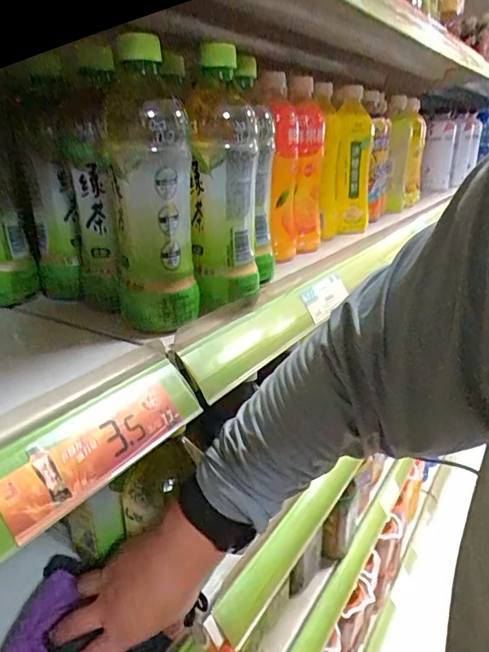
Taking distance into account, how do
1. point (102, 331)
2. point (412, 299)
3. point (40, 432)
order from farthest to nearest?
point (102, 331)
point (412, 299)
point (40, 432)

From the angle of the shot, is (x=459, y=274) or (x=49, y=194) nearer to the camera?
(x=459, y=274)

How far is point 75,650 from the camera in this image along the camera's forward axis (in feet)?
1.419

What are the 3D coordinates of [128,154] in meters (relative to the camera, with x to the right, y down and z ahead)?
(-0.086, -0.126, 0.347)

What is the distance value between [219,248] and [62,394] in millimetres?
192

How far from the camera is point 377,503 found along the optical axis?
1.041m

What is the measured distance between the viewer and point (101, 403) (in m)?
0.297

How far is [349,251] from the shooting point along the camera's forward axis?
0.649m

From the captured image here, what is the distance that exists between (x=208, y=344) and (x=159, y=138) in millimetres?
160

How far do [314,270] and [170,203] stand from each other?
0.776 feet

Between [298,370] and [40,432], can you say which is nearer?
[40,432]

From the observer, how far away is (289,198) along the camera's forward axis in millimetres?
598

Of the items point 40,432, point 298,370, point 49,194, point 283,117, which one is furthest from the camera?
point 283,117

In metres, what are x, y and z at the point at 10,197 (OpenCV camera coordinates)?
(-0.229, -0.126, 0.463)

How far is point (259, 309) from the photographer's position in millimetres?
449

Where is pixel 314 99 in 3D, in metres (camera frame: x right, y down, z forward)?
(0.097, -0.311, 0.648)

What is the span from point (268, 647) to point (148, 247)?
68.8 cm

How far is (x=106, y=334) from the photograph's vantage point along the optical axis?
40.2cm

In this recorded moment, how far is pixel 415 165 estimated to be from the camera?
3.494ft

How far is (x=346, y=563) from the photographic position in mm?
902

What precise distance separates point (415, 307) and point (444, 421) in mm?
78

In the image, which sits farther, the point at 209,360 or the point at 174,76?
the point at 174,76
